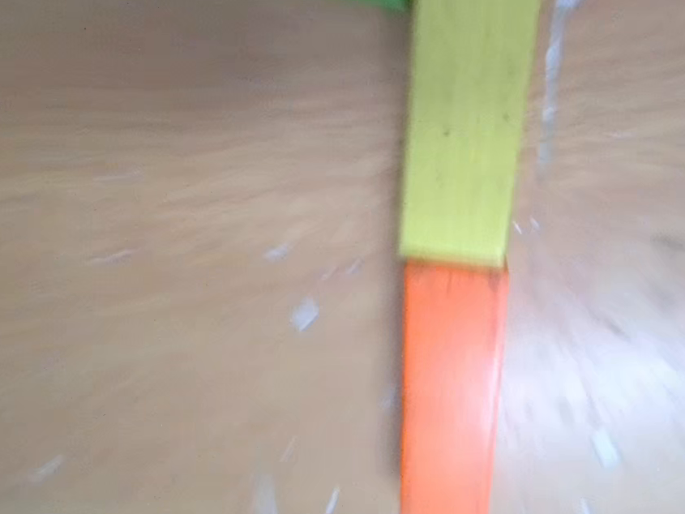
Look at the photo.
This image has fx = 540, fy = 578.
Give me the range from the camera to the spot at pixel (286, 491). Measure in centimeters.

21.1 centimeters

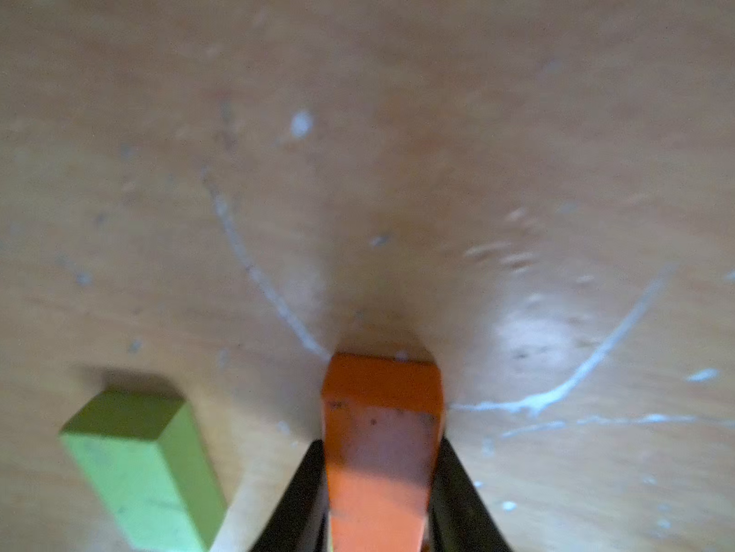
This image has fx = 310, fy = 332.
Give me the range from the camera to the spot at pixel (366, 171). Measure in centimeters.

6.1 centimeters

